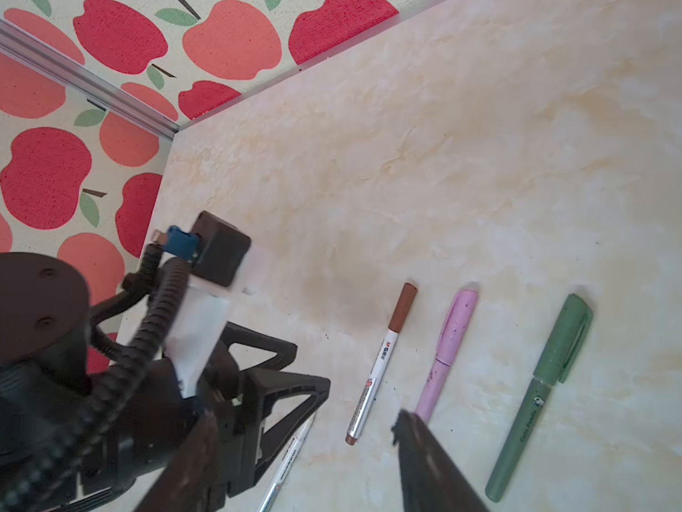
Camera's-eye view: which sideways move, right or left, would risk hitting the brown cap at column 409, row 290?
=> right
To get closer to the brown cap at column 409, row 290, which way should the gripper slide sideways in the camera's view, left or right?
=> right
